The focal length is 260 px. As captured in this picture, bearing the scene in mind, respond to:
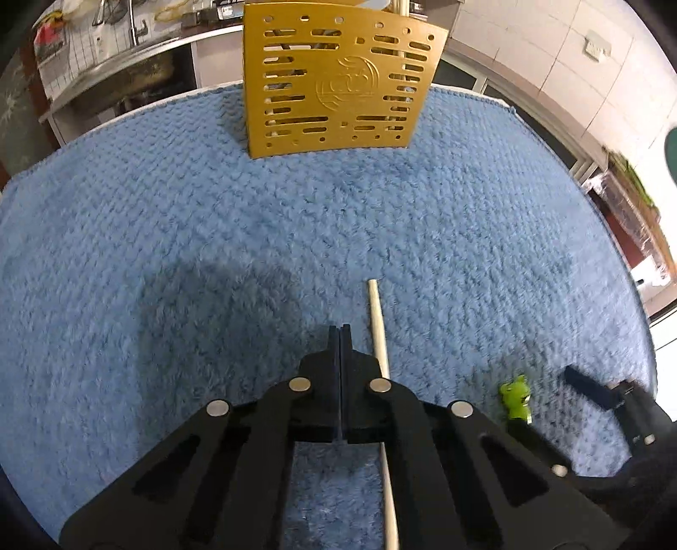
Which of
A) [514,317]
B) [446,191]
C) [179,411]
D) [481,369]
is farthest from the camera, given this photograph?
[446,191]

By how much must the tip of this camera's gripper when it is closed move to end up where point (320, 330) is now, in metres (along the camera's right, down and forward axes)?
(-0.009, -0.003, 0.007)

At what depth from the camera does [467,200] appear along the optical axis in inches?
8.24

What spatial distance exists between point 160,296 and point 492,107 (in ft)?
1.898

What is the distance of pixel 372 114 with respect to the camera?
189 mm

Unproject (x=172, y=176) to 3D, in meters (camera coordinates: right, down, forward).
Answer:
(-0.137, -0.077, 0.174)

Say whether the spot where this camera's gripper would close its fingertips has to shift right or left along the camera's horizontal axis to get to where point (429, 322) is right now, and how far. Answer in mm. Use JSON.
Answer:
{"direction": "right", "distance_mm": 55}

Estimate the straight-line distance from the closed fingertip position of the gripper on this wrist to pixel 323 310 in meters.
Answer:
0.019

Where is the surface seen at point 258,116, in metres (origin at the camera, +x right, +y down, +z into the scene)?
(-0.058, -0.113, 0.162)

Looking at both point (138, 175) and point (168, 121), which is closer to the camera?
point (138, 175)

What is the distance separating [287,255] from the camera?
0.156 metres

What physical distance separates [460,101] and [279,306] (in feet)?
1.449

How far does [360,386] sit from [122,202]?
0.729 feet

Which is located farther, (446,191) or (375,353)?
(446,191)

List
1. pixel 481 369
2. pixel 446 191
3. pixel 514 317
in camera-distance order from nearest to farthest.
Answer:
1. pixel 481 369
2. pixel 514 317
3. pixel 446 191

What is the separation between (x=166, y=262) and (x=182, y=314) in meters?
0.038

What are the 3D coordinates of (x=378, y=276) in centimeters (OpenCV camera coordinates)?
(2.5, 0.4, 15.8)

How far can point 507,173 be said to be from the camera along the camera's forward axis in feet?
0.826

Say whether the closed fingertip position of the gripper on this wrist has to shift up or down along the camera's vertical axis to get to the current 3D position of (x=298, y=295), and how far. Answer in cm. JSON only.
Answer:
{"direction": "up", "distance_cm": 2.0}

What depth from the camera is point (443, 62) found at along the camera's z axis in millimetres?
776

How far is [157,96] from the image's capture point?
2.527 feet

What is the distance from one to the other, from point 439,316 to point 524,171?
0.907 ft

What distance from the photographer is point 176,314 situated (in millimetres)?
127

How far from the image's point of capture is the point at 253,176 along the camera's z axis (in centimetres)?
18.4

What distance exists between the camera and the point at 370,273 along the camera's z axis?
0.519 feet

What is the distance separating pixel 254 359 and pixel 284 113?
0.169 meters
